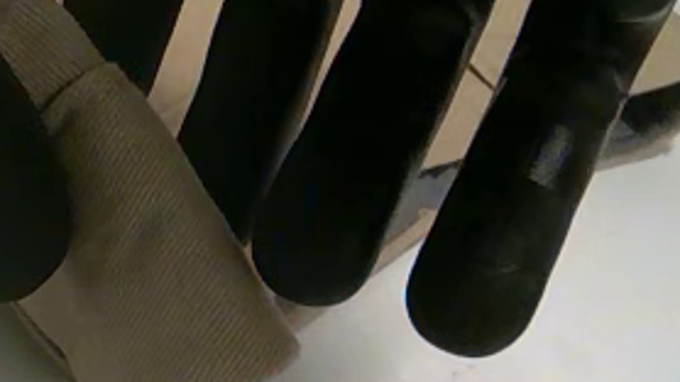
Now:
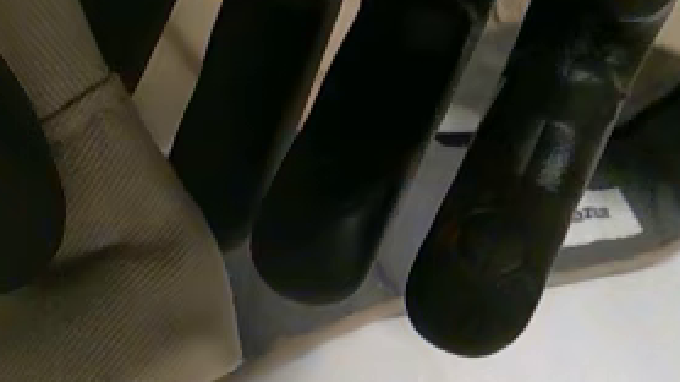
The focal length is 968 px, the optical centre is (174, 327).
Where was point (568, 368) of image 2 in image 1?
out of view
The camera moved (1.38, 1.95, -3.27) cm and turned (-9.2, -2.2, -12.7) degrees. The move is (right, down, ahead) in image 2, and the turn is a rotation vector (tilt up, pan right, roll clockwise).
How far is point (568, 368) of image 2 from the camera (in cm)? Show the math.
In image 1: out of view, so can't triangulate
Depth ≈ 26.3 cm
